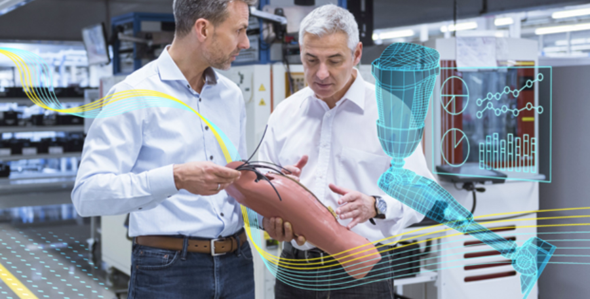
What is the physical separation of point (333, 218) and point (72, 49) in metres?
11.8

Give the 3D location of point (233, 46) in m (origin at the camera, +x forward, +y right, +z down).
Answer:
(1.52, -0.19, -0.31)

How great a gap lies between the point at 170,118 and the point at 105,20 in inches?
376

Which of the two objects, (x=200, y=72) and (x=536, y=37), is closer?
(x=200, y=72)

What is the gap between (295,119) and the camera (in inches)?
70.6

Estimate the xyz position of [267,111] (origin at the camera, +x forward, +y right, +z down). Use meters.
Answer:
(3.16, -0.17, -0.23)

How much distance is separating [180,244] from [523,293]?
1.04 meters

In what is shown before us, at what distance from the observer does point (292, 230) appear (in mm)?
1458

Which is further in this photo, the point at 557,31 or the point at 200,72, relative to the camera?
the point at 557,31

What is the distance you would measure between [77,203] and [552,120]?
1468 millimetres

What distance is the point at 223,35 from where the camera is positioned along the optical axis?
4.96 feet

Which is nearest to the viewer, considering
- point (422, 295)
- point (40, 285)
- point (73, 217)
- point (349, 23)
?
point (349, 23)

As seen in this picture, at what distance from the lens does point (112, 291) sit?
4.60 metres

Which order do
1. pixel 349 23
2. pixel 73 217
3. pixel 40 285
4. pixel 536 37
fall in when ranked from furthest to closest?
1. pixel 536 37
2. pixel 73 217
3. pixel 40 285
4. pixel 349 23

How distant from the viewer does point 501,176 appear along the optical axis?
1.49 m

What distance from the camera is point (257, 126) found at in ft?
10.4

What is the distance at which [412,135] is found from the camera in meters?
1.63

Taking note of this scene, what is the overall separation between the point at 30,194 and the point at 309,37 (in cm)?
1102

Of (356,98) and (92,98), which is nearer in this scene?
(356,98)

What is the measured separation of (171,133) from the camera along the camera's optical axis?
1541 millimetres

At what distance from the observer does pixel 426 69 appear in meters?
1.60

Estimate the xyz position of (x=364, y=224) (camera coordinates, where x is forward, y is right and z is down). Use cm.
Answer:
(169, 23, 25)

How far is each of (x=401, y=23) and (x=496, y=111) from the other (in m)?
7.95
